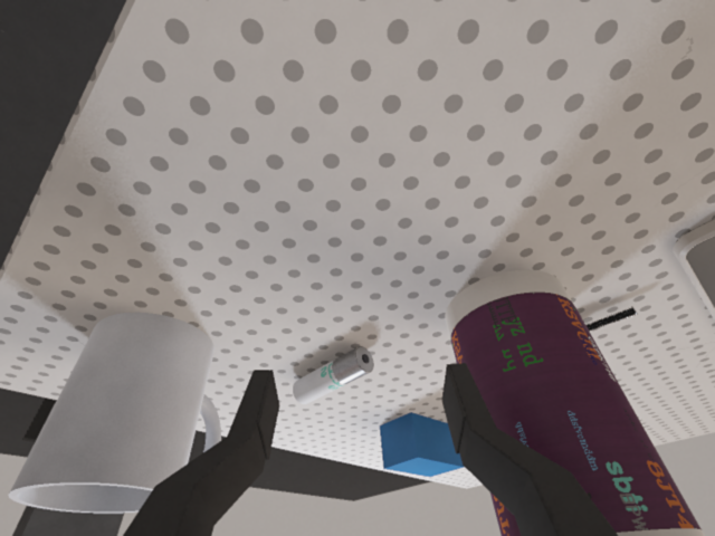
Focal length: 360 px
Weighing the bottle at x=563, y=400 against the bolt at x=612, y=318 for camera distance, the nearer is the bottle.
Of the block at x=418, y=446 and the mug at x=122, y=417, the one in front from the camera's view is the mug.
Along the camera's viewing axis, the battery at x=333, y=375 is 239 millimeters out.
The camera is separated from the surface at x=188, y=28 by 103 millimeters.
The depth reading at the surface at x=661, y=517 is 118 millimeters.
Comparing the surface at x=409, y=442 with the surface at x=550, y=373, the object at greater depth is the surface at x=409, y=442.
